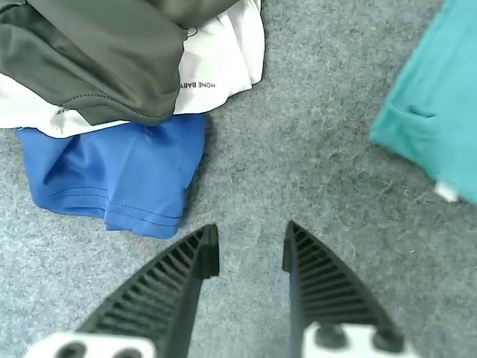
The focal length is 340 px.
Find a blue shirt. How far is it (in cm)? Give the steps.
Location: (119, 179)
Endpoints: (29, 189), (193, 175)
Apparent span = sqrt((193 - 29)^2 + (189 - 175)^2) = 165 px
Physical span ≈ 12.2 cm
Depth = focal length * physical span / apparent span = 340 * 12.2 / 165 = 25.1 cm
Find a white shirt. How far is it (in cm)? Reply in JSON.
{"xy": [224, 67], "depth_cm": 24.9}
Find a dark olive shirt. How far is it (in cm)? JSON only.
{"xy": [89, 60], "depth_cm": 20.6}
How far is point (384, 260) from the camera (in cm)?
25.8
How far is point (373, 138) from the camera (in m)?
0.258
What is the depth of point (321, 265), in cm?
10.5
